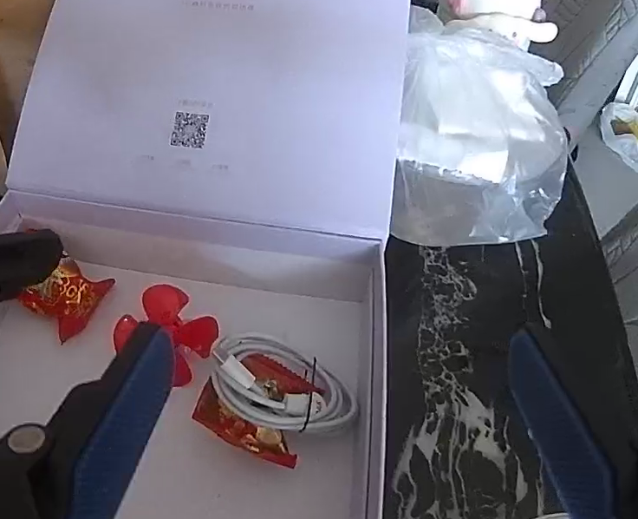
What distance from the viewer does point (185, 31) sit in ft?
0.915

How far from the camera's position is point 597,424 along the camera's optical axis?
0.078 meters

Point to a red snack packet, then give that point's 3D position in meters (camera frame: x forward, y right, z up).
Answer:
[66, 292], at (0.271, -0.139, -0.022)

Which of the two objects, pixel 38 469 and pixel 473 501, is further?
pixel 473 501

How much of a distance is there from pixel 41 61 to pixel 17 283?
205 millimetres

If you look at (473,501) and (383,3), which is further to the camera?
(383,3)

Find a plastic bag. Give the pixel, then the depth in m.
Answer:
[474, 140], 0.277 m

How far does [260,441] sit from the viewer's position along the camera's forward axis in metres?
0.233

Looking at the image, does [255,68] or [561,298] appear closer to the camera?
[255,68]

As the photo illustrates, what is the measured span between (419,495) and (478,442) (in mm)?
45

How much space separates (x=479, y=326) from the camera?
1.037 feet

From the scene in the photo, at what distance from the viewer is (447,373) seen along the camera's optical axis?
11.57 inches

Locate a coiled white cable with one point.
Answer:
(282, 386)

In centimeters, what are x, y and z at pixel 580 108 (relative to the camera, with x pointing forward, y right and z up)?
(50.2, 27.9, 15.4)

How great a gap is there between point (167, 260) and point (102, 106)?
3.83 inches

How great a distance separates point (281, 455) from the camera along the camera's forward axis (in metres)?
0.233

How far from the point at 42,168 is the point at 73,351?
0.105 m

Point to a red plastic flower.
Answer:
(165,323)

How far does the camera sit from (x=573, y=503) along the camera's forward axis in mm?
77

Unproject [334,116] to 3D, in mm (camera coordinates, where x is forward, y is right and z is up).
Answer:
(276, 8, 76)

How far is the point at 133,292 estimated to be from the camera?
1.003 feet
